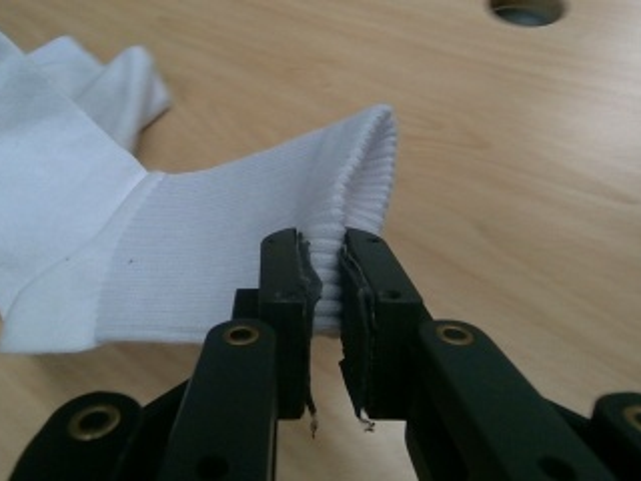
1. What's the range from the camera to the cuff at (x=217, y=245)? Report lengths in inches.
5.5
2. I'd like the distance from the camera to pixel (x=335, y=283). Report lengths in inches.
3.9
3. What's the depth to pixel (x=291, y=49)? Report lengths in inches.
11.4
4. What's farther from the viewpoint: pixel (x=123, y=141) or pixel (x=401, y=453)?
pixel (x=123, y=141)
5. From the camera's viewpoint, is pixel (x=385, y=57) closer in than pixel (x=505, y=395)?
No.
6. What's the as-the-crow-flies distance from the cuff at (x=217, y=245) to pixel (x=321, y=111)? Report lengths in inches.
5.8
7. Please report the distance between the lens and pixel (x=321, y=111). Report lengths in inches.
10.2
